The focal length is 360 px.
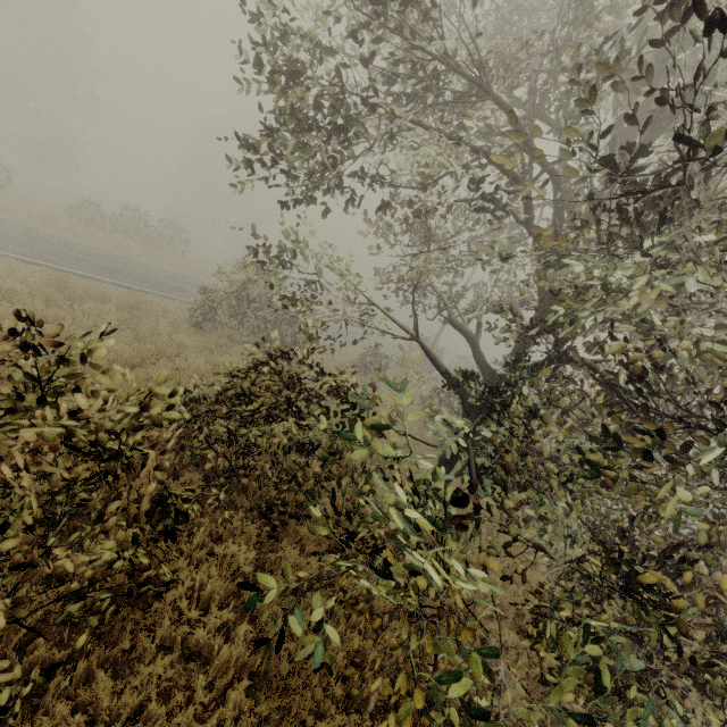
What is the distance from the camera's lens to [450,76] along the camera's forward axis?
5195 mm

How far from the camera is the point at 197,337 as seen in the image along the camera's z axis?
42.9 ft

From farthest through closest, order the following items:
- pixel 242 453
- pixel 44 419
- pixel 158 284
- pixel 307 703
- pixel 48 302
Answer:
1. pixel 158 284
2. pixel 48 302
3. pixel 242 453
4. pixel 307 703
5. pixel 44 419

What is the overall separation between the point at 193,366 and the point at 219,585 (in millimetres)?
6913

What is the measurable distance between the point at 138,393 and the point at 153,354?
7.94 m

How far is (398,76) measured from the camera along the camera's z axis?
532 centimetres

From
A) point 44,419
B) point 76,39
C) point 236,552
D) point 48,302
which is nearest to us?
point 44,419

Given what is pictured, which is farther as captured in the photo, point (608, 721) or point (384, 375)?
point (384, 375)

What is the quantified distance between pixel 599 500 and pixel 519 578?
5361mm

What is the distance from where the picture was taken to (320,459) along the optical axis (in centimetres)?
462

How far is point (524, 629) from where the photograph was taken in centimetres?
404

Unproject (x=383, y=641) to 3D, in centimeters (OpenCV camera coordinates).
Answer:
(27, 378, 495)

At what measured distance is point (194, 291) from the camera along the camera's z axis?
20125mm

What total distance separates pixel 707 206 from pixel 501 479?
3.08m

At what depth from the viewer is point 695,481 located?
6023mm

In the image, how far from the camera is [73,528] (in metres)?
4.58

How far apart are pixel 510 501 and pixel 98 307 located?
12.6 metres

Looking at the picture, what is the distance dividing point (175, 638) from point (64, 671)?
1.02m

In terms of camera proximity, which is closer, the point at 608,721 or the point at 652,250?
the point at 652,250

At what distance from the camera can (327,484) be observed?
8.10 metres

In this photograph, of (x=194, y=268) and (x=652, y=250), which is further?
(x=194, y=268)

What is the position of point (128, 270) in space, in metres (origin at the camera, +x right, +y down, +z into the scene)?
(-11.32, -4.47, 17.55)

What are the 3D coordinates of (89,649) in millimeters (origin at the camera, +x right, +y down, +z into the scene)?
(-2459, 2560, 3258)
